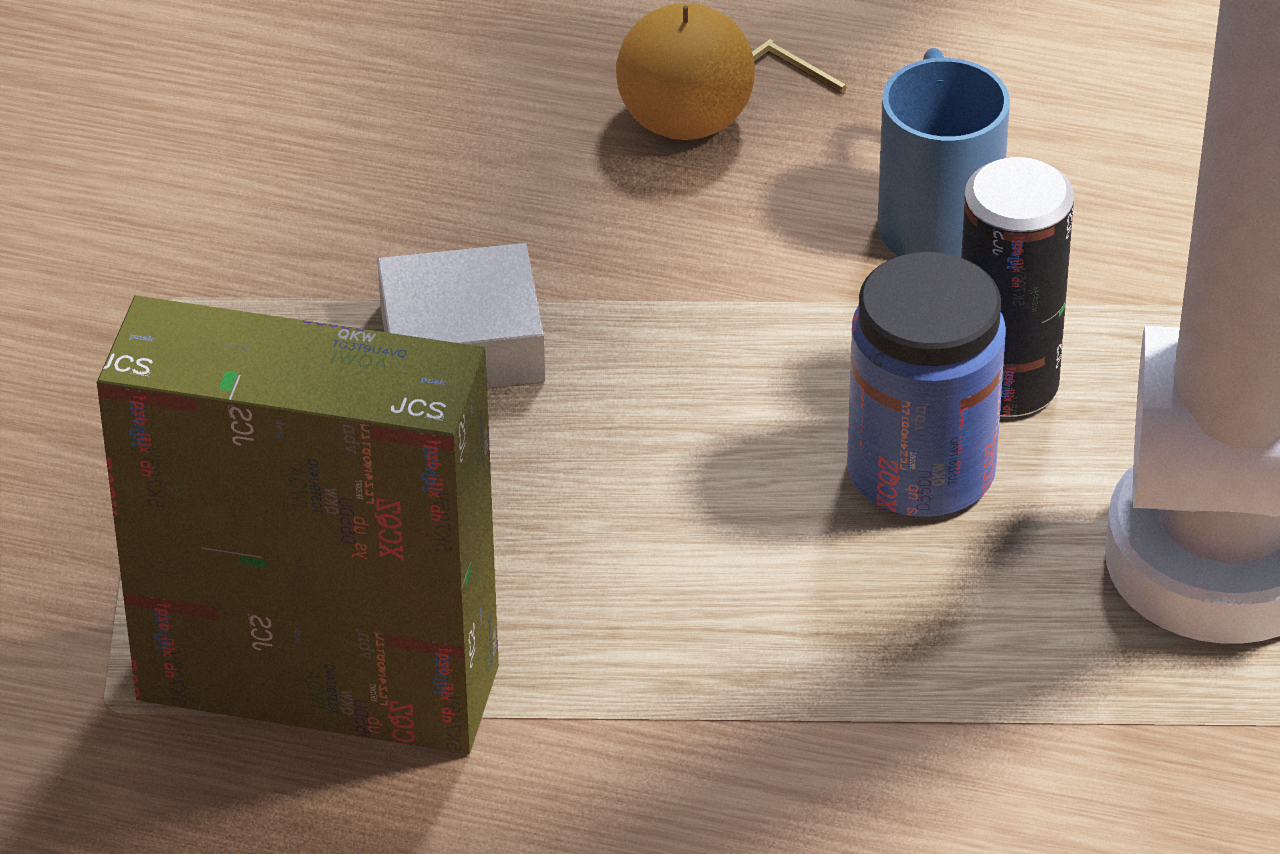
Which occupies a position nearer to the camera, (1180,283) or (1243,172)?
(1243,172)

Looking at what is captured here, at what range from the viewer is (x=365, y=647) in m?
2.123

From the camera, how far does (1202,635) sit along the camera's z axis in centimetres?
220.1

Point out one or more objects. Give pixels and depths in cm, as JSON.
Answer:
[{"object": "hex key", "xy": [798, 64], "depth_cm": 251.1}]

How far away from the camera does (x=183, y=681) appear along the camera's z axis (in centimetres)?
216.8

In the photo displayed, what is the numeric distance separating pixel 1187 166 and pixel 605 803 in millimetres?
541

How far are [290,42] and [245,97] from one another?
51mm

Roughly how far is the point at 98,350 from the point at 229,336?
0.316 meters

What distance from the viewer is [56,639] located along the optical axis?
2216 millimetres

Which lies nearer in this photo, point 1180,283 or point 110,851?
point 110,851

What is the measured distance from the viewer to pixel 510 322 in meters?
2.322

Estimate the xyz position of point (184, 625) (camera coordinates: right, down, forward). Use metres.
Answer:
(-0.211, 0.092, 2.140)

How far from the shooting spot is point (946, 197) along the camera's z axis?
2.365m

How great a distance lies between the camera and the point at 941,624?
2.218m

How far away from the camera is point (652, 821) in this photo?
2.132 metres

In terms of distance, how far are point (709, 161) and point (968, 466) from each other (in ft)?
0.969

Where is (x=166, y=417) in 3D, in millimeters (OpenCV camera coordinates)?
(-210, -4, 2044)

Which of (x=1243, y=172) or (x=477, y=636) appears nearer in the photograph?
(x=1243, y=172)
